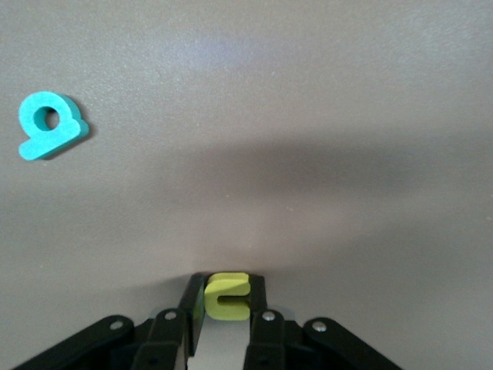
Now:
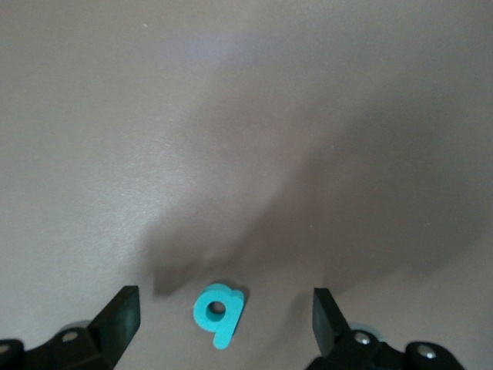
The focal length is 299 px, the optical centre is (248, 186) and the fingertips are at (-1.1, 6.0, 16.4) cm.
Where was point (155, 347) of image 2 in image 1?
out of view
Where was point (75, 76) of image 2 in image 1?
out of view
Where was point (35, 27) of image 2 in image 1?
out of view
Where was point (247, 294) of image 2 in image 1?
[93, 132]
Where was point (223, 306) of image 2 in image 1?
[57, 121]
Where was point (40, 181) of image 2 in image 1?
out of view
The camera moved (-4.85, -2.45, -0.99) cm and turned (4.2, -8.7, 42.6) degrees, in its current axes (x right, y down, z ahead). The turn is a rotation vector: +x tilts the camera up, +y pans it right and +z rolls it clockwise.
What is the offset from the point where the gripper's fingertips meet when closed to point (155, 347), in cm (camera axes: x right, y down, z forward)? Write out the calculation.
Match in image 1: out of view, so can't triangulate
Depth by eye ≈ 17.1 cm
Right of the camera = (x - centre x) · depth / focal length = (155 - 248) · 17.1 / 299 = -5.3 cm
Down from the camera = (y - centre y) · depth / focal length = (347 - 186) · 17.1 / 299 = 9.2 cm
Offset = (right, down, depth) - fingertips = (-5.3, 9.2, 17.1) - (-1.1, 6.0, 16.4) = (-4.2, 3.2, 0.7) cm
Would the fingertips close on that exact spot? no
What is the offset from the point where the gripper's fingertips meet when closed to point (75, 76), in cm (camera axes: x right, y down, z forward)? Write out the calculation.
Match in image 1: out of view, so can't triangulate
Depth by eye ≈ 15.2 cm
Right of the camera = (x - centre x) · depth / focal length = (75 - 248) · 15.2 / 299 = -8.8 cm
Down from the camera = (y - centre y) · depth / focal length = (76 - 186) · 15.2 / 299 = -5.6 cm
Offset = (right, down, depth) - fingertips = (-8.8, -5.6, 15.2) - (-1.1, 6.0, 16.4) = (-7.7, -11.6, -1.2) cm
Would the fingertips close on that exact spot? no
